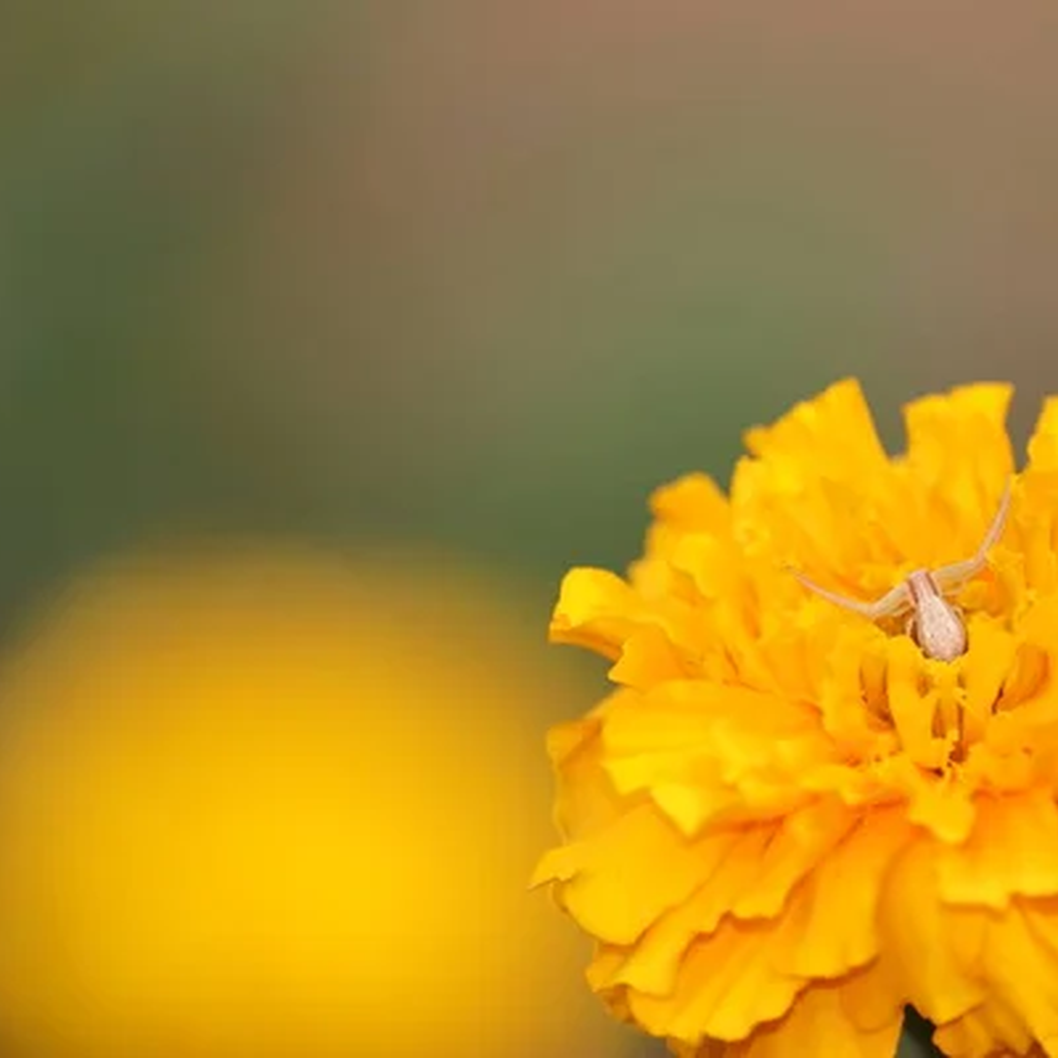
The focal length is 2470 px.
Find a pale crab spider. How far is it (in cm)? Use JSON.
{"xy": [927, 596], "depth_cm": 15.5}
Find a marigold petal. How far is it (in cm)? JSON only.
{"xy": [620, 884], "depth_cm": 14.8}
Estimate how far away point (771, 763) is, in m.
0.146
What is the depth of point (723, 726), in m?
0.148
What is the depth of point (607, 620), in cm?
15.5
